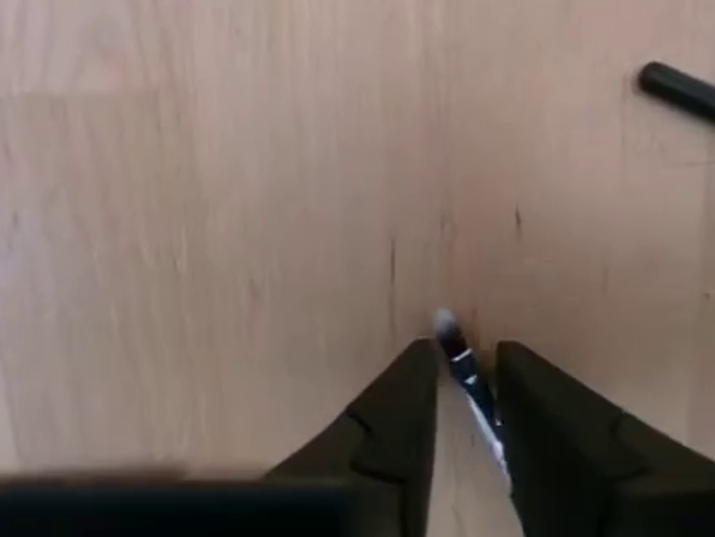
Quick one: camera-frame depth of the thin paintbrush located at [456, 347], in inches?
approx. 4.2in
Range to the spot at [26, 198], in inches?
approx. 4.5in
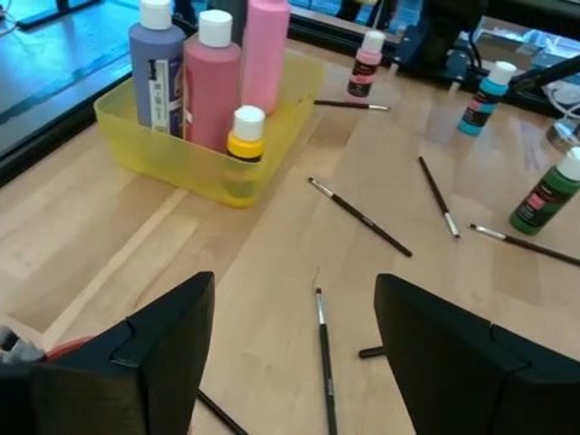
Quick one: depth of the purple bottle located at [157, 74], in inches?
approx. 13.8in
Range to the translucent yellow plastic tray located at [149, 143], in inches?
approx. 14.6in
